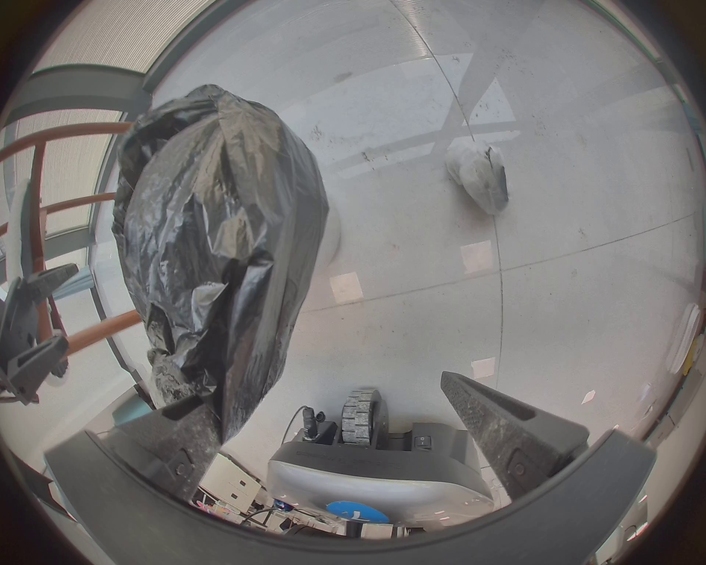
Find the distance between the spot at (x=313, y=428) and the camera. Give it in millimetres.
347
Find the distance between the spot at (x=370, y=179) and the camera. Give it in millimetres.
270
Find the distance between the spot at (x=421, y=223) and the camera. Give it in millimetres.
273
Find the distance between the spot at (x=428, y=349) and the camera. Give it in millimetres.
331
